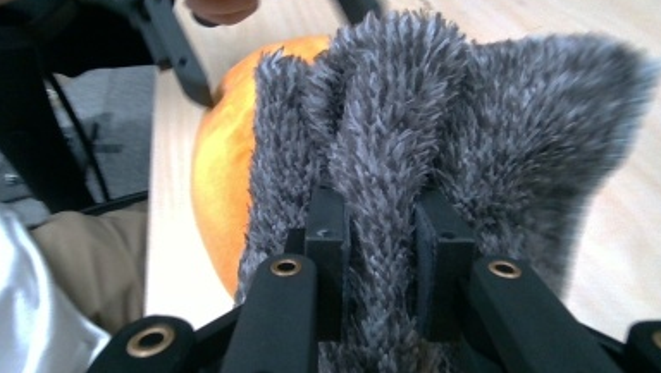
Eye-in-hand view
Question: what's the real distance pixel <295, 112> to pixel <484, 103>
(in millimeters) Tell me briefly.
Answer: The direct distance between pixel <295, 112> and pixel <484, 103> works out to 46 mm.

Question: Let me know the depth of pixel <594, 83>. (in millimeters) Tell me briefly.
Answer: Pixel <594, 83> is at a depth of 85 mm.

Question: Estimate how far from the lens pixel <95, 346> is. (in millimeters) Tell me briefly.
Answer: Looking through the camera, pixel <95, 346> is about 280 mm away.

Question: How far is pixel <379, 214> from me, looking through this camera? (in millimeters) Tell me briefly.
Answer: The range from the camera to pixel <379, 214> is 85 mm.

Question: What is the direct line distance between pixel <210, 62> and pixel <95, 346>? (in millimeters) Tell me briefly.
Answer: Pixel <210, 62> and pixel <95, 346> sit about 246 mm from each other.

